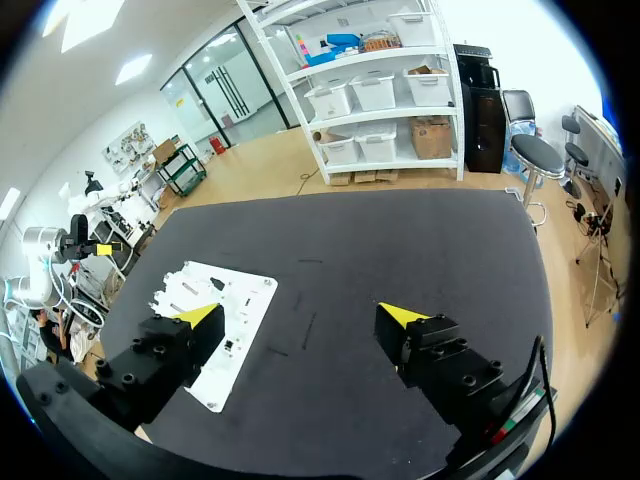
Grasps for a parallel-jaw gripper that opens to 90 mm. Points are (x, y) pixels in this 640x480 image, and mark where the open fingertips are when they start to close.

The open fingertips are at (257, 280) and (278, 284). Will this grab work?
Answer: No

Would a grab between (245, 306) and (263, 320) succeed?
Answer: Yes

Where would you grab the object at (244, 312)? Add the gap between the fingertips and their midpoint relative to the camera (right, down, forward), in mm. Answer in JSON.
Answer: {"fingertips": [[242, 305], [273, 307]], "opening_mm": 65, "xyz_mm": [-84, 118, 324]}

